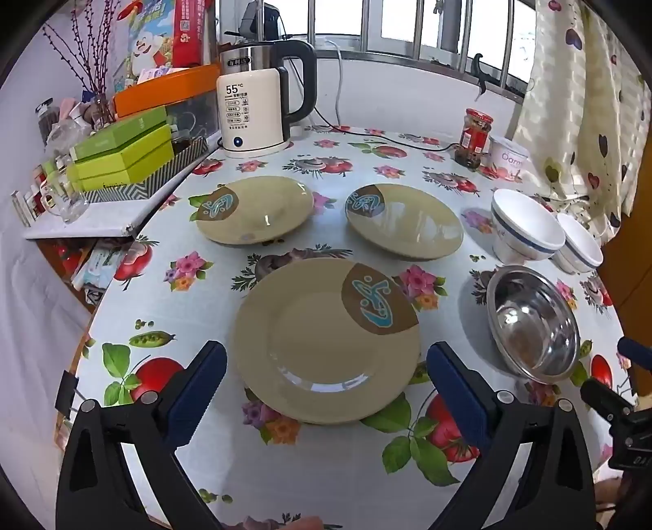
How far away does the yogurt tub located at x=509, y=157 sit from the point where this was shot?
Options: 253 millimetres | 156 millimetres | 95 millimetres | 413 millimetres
413 millimetres
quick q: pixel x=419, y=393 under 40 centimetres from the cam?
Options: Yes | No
Yes
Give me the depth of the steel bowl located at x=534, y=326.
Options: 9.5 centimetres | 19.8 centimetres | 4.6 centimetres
19.8 centimetres
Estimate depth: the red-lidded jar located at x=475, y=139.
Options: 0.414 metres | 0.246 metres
0.414 metres
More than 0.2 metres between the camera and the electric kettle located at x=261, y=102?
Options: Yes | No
Yes
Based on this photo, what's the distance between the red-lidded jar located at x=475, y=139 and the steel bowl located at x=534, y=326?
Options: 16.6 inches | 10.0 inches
16.6 inches
